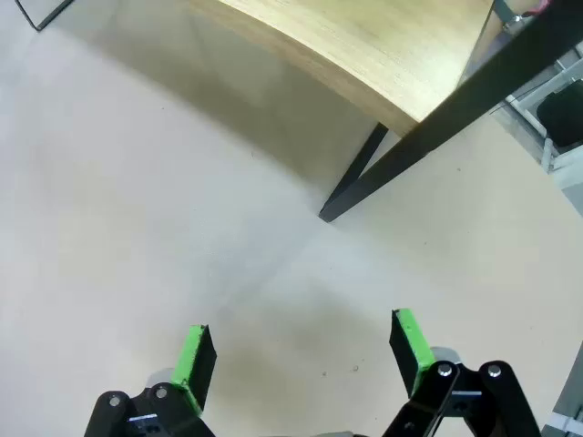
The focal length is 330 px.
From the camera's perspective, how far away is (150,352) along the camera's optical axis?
22.1cm

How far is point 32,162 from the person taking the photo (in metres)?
0.254

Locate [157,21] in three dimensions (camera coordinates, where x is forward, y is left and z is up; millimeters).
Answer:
(282, 135, 217)

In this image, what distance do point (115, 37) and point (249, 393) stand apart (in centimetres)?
35.9

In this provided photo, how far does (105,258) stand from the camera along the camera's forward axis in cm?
23.4

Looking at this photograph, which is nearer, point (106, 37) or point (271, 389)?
point (271, 389)

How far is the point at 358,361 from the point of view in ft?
0.732

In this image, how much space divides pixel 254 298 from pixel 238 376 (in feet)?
0.191

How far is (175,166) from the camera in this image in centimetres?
24.7

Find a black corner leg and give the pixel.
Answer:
(363,177)

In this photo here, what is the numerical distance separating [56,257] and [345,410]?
10.36 inches

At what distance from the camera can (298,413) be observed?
0.701 ft

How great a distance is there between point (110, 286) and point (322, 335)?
6.49 inches

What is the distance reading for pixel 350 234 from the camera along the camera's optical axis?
0.802ft

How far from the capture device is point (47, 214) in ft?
0.798

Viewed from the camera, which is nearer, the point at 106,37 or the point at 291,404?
the point at 291,404

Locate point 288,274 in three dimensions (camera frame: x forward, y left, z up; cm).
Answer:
(23.4, -0.1, -3.2)
